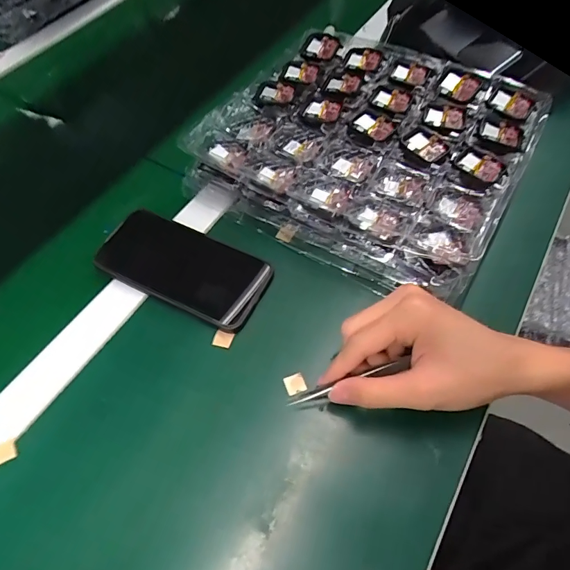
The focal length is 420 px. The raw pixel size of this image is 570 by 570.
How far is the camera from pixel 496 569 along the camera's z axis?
1.369 ft

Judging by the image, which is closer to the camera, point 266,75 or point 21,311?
point 266,75

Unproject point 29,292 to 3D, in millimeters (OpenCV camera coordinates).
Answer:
(-456, 14, 746)

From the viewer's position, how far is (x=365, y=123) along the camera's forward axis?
41.5 cm

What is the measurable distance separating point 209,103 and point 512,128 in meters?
0.923

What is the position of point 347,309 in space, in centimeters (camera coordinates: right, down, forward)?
(5.9, 2.3, 39.6)

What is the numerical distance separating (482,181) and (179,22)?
88.1cm

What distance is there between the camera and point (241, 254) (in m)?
0.395

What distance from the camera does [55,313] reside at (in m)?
0.765

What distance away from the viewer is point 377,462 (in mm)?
326

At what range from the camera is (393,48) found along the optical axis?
17.98 inches

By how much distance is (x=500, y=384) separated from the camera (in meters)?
0.287

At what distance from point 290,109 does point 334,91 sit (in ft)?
0.175

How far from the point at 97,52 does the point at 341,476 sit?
3.187 feet

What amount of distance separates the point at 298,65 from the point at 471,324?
35.6cm

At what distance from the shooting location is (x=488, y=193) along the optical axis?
0.372 meters

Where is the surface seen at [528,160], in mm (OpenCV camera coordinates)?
(223, -114, 383)

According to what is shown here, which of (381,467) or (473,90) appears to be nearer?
(381,467)

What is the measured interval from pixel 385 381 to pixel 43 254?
0.665 metres

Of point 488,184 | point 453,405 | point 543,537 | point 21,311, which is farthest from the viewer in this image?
point 21,311

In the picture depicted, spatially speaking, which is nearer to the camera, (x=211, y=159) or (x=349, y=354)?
(x=349, y=354)

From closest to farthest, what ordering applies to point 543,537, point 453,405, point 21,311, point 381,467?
1. point 453,405
2. point 381,467
3. point 543,537
4. point 21,311

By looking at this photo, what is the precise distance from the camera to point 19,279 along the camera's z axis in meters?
0.735
